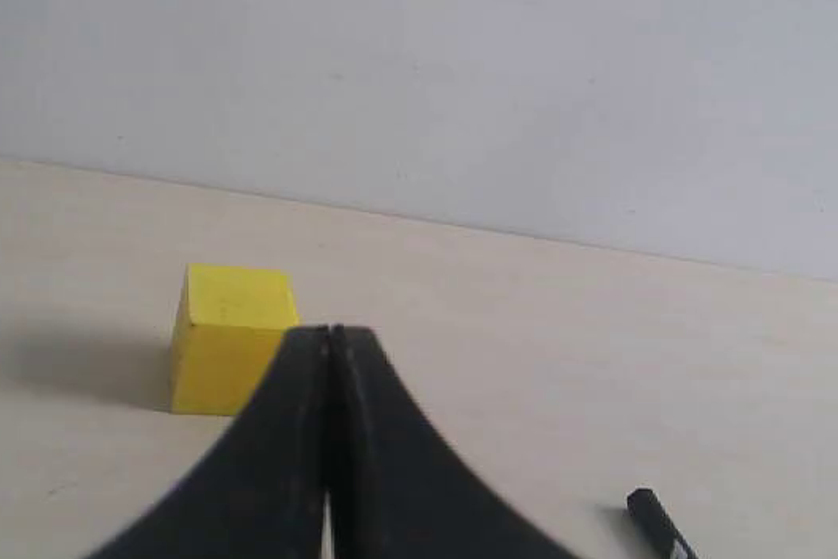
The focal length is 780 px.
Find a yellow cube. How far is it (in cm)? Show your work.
Pixel: (238, 311)
Edge pixels: (227, 413), (239, 268)
Span in the image = sqrt((239 - 227)**2 + (413 - 268)**2) = 145 px
True span ~ 8.1 cm
Depth = focal length * true span / span in the image = 780 * 8.1 / 145 = 43.6 cm
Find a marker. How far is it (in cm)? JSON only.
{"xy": [674, 540], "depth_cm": 40.4}
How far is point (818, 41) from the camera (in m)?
0.711
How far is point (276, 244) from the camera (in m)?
0.632
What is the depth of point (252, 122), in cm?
68.5
